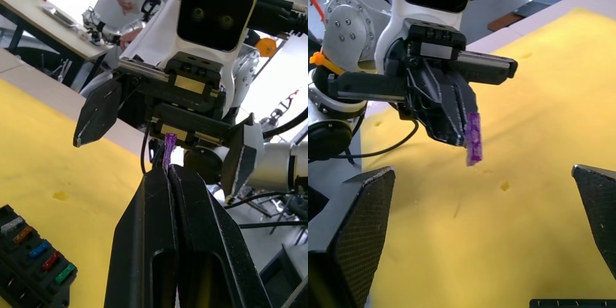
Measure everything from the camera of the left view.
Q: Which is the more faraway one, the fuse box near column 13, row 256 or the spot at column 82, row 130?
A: The fuse box near column 13, row 256 is deeper.
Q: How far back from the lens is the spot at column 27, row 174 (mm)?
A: I'd say 305 millimeters.
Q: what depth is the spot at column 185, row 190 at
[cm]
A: I'd say 7.4 centimeters.
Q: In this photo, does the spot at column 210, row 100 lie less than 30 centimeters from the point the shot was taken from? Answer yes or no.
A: Yes.
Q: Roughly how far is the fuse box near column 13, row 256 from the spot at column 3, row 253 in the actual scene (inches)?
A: Straight line: 0.3 inches.
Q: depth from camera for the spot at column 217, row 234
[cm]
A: Looks like 6.1 centimeters.
